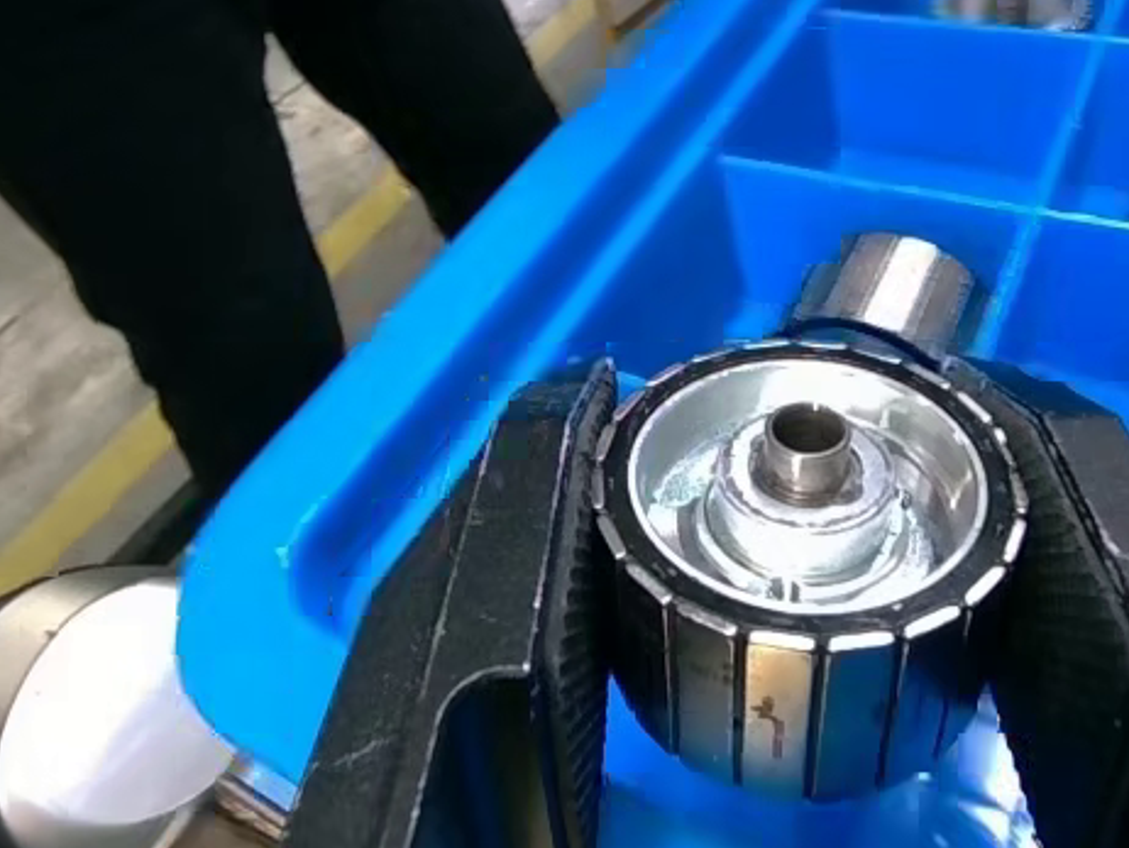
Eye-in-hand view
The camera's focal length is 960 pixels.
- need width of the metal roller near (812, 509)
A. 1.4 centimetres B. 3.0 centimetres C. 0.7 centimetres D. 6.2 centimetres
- B. 3.0 centimetres
